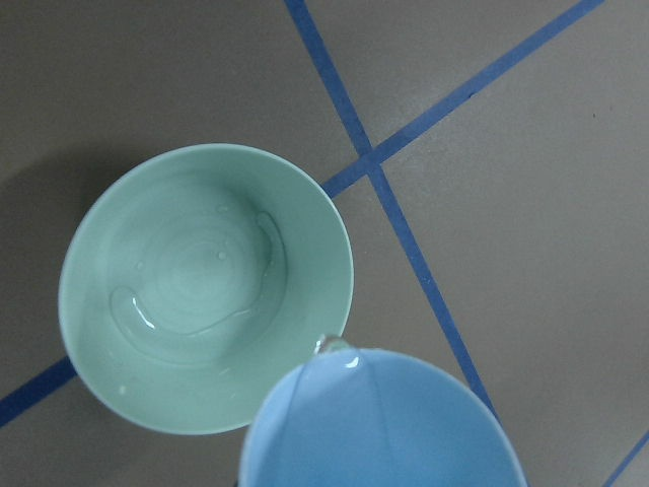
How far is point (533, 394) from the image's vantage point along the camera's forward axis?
1.198 ft

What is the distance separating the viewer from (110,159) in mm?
206

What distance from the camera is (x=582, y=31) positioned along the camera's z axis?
32.9 cm

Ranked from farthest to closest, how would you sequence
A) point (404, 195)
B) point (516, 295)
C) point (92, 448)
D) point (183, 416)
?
point (516, 295), point (404, 195), point (92, 448), point (183, 416)

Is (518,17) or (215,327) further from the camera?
(518,17)

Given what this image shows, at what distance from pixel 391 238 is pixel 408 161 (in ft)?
0.15

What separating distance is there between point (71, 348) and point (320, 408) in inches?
3.60

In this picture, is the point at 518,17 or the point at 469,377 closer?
the point at 518,17

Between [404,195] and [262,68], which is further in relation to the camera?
[404,195]

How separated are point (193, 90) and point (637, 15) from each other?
0.34 m

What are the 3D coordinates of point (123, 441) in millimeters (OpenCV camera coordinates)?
(-98, 97, 226)

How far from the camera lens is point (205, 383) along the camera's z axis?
223 mm

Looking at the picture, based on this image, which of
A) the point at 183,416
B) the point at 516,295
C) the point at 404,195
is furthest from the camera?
the point at 516,295

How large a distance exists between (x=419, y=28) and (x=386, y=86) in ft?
0.13

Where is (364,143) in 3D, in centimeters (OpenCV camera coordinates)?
(2.2, -5.5, 26.3)

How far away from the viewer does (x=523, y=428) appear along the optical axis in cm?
36.6

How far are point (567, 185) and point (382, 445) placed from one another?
0.27m

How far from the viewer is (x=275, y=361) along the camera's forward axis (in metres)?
0.23

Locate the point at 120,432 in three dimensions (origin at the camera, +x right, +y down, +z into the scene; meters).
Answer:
(-0.098, 0.092, 0.225)

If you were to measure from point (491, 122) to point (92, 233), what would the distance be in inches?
9.64

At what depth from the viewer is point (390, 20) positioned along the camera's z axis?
259mm

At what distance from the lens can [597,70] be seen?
1.123ft

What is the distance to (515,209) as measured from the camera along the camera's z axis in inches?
12.81
